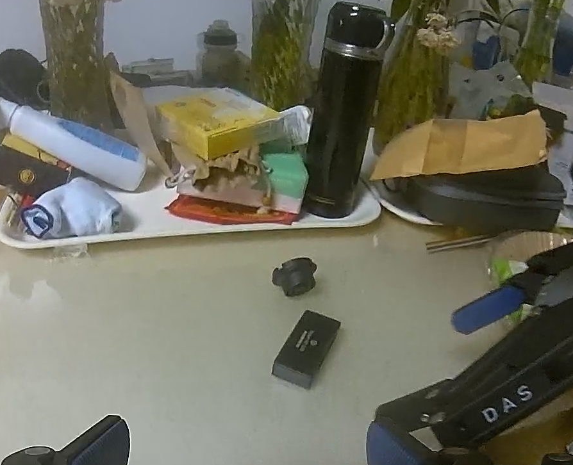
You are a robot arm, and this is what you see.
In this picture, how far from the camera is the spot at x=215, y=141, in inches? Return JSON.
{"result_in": 18.1}
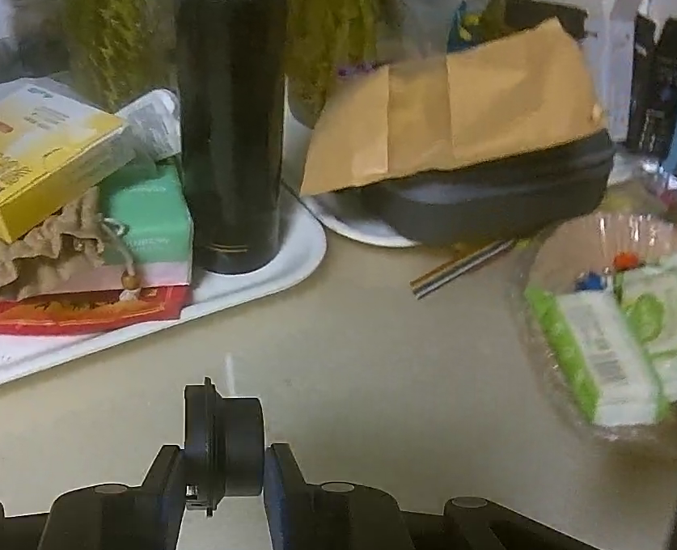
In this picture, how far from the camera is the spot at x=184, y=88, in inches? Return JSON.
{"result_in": 12.9}
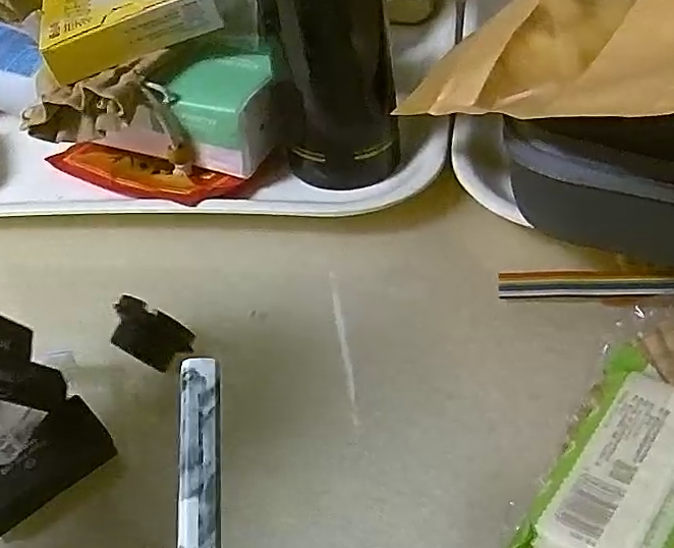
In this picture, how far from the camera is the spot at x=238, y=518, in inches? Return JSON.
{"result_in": 11.2}
